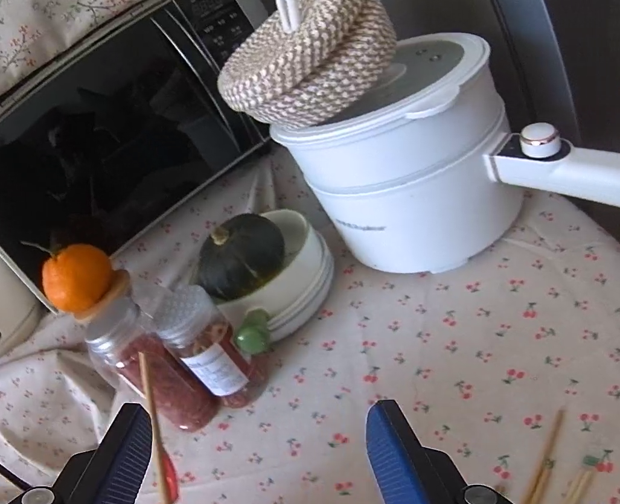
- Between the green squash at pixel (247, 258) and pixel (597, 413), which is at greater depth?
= green squash at pixel (247, 258)
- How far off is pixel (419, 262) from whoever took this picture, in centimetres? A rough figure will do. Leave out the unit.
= 43
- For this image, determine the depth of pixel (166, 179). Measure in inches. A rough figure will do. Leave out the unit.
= 23
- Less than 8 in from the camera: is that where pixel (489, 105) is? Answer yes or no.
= No.
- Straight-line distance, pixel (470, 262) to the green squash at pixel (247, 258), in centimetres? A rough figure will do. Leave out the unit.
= 23
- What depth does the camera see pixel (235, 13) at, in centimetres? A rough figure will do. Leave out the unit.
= 54
